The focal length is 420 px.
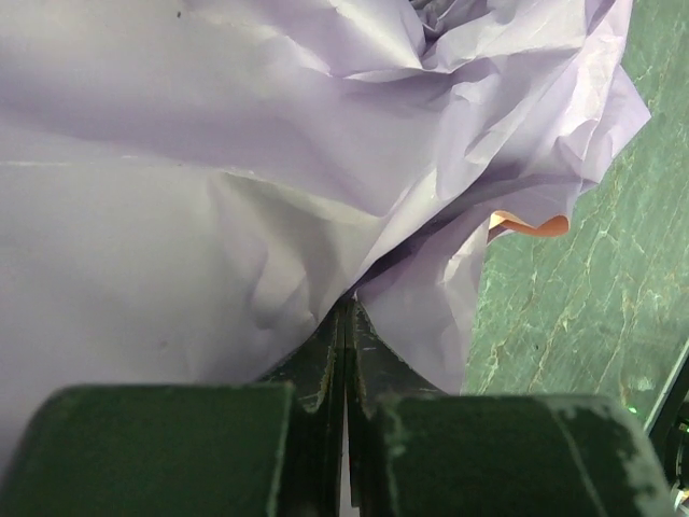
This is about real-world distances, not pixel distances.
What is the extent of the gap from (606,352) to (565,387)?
0.050 metres

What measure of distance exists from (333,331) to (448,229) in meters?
0.052

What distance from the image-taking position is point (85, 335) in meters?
0.120

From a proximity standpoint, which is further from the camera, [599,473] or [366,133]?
[366,133]

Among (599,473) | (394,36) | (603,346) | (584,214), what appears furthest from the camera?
(603,346)

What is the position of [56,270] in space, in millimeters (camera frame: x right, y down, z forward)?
(-82, 3, 116)

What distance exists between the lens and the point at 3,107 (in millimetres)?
105

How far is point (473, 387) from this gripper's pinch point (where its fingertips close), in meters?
0.094

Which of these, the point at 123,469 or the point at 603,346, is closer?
the point at 123,469

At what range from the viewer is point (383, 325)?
13.5 centimetres

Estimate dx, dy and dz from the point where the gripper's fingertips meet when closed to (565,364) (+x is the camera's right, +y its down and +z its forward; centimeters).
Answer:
(13.1, 4.4, 10.2)

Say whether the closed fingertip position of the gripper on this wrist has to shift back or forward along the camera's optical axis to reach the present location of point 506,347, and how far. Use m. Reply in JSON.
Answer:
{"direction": "forward", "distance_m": 0.068}

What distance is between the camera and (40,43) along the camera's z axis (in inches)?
4.08

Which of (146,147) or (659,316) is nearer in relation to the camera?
(146,147)

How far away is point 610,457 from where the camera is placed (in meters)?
0.030

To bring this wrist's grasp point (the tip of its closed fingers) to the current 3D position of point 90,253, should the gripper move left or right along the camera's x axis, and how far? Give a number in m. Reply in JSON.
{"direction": "left", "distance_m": 0.072}

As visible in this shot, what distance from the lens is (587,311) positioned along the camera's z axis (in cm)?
25.9

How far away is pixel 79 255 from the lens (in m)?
0.117

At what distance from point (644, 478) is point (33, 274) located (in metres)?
0.136

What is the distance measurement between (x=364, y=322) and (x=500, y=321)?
0.376 feet

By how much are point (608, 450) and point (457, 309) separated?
0.108 m

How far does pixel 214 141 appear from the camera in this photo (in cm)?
11.9

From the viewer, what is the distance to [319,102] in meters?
0.116

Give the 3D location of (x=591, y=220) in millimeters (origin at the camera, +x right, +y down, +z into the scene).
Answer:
(145, -24, 252)

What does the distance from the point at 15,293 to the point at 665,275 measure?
391mm

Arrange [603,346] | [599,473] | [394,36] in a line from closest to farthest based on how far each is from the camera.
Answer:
[599,473] < [394,36] < [603,346]

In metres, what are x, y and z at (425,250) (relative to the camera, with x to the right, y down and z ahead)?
(0.024, -0.003, 0.136)
